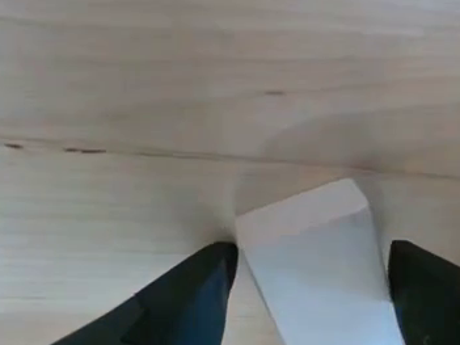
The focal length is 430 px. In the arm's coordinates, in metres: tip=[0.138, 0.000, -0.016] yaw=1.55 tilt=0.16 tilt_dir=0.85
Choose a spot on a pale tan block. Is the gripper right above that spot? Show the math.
Pale tan block: pixel (324, 293)
Going straight down, the gripper lands at: (318, 258)
Offset right in the image ≈ 0.000 m
Offset up in the image ≈ -0.005 m
Image right, in the arm's axes = (cos(yaw), sin(yaw)) = (cos(1.55), sin(1.55)) = (0.021, 1.000)
Image up, in the arm's axes = (-sin(yaw), cos(yaw)) = (-1.000, 0.021)
Move = offset right × image right + offset up × image up = 0.000 × (0.021, 1.000) + (-0.005) × (-1.000, 0.021) = (0.005, 0.000) m
New position = tip + move = (0.138, 0.000) + (0.005, 0.000) = (0.143, 0.000) m
Distance to move = √(0.005² + 0.000²) = 0.005 m
Lined up (within 0.02 m)? 0.005 < 0.02, so yes
